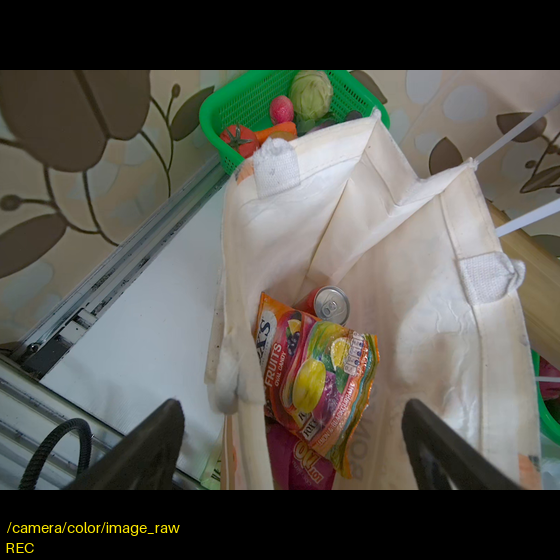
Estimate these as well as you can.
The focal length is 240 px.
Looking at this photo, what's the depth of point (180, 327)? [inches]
14.4
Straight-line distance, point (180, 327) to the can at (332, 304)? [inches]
9.1
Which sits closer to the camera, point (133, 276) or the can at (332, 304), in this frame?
can at (332, 304)
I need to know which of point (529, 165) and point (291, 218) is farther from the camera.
point (529, 165)
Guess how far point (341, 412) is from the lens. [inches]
8.8
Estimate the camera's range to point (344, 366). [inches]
9.0
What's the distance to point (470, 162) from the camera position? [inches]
7.8
